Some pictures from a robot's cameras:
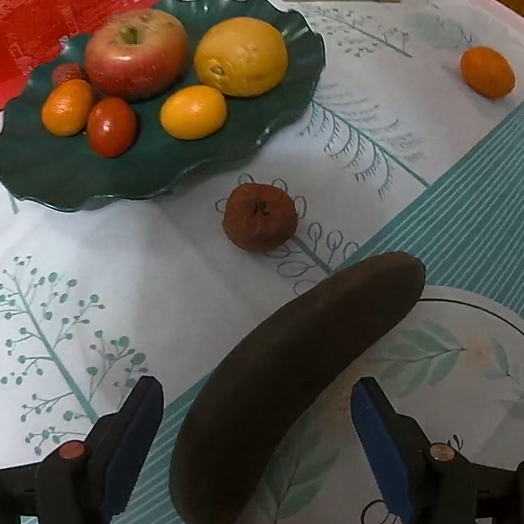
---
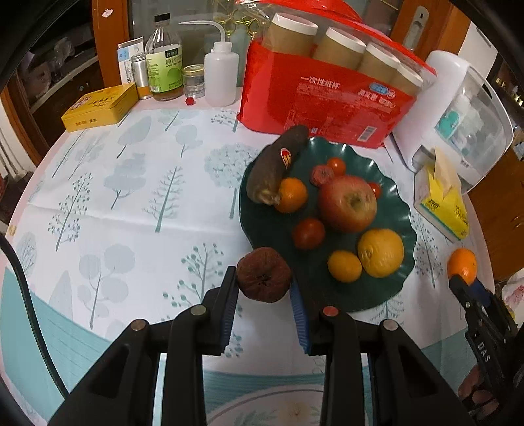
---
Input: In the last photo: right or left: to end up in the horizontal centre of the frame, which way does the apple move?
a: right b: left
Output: b
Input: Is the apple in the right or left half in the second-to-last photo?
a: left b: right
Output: a
